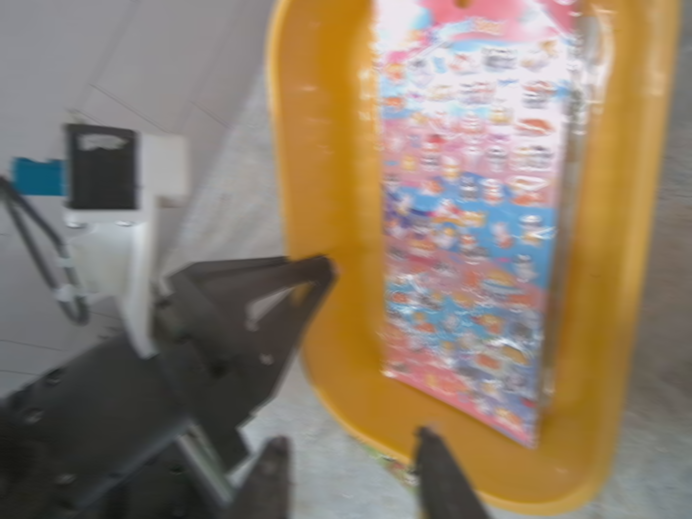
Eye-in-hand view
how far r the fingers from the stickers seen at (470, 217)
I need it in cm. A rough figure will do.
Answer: 13cm
